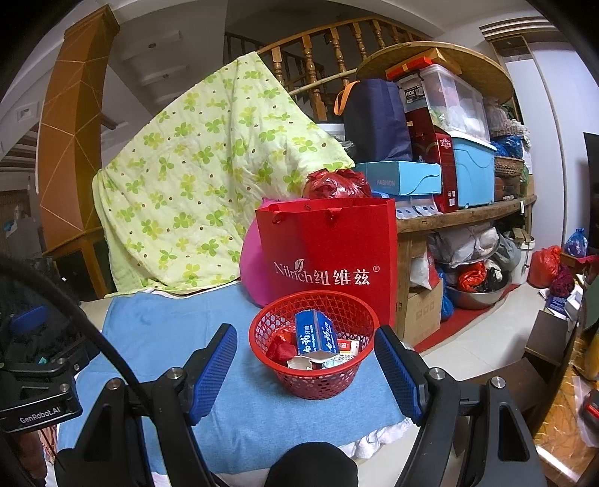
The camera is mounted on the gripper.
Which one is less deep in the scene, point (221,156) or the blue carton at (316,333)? blue carton at (316,333)
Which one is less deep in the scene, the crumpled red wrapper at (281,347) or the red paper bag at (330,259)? crumpled red wrapper
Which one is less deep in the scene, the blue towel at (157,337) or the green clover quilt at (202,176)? blue towel
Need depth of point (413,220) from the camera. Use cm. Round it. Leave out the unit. 68
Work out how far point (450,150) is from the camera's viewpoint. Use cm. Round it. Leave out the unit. 68
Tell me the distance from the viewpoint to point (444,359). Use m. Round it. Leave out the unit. 0.89
